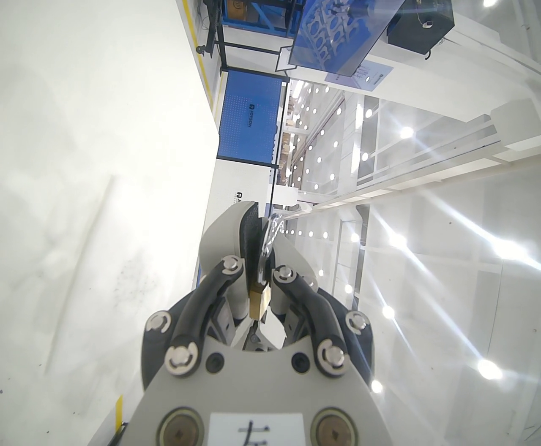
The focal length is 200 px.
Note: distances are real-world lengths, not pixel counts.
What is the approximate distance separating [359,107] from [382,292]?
21.454 feet

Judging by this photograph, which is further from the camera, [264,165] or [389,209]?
[389,209]

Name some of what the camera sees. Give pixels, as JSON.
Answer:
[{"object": "padlock", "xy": [258, 302]}]

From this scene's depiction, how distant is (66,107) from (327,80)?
12.772 ft

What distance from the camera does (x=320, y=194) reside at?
28.052ft

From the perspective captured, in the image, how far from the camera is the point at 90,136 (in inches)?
6.62

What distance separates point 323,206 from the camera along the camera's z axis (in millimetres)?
8644

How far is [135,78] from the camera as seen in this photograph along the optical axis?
21.0 cm

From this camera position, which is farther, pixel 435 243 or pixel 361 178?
pixel 361 178

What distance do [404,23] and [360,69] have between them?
0.73 meters

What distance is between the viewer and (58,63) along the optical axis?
123mm

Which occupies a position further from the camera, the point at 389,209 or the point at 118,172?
the point at 389,209

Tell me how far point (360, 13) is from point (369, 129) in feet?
21.16

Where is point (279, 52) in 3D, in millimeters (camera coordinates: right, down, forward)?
(211, -2135, 2431)

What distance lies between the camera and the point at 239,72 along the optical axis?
10.574ft

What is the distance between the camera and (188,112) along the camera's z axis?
38.1 cm

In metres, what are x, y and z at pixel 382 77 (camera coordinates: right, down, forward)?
(1.814, -2.218, 2.921)

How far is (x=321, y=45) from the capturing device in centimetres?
202.6
